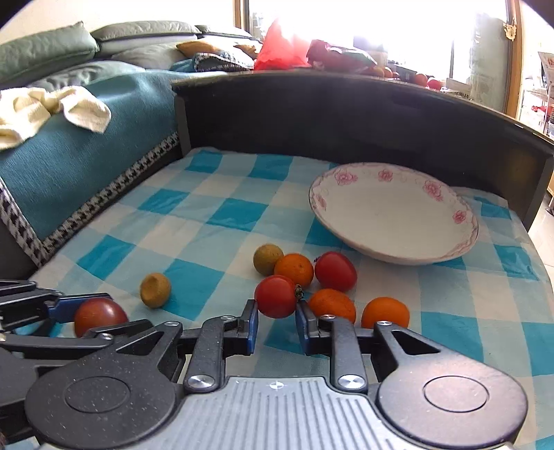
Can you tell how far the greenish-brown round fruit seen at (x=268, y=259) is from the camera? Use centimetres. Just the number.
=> 20.8
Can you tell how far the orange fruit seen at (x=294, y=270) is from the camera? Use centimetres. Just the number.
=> 19.0
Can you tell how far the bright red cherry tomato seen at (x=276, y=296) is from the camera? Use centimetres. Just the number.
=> 13.0
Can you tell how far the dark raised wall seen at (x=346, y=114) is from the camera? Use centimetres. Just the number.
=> 30.5
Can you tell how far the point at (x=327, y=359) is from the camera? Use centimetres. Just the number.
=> 15.3
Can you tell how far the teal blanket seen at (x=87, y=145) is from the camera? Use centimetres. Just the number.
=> 24.8
